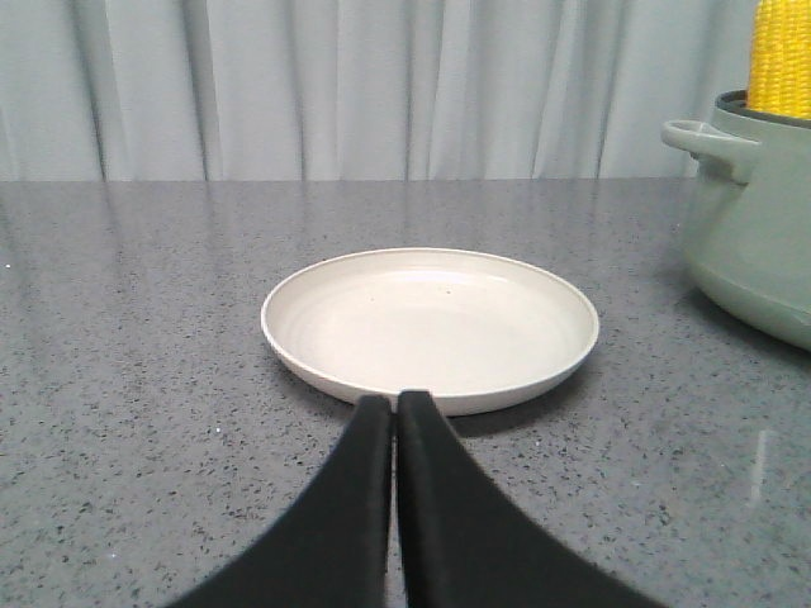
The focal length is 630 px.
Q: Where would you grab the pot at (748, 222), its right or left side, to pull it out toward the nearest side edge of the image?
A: right
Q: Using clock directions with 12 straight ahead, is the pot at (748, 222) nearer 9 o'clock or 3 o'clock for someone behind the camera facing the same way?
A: 3 o'clock
